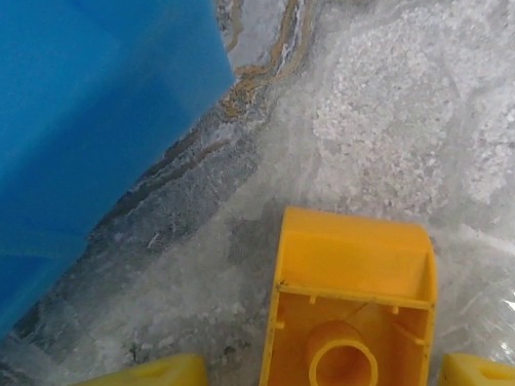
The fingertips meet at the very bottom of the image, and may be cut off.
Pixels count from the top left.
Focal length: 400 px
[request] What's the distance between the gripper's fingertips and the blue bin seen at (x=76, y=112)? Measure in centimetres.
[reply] 7.4 centimeters
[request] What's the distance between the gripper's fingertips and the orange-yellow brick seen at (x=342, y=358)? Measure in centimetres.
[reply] 1.0 centimeters
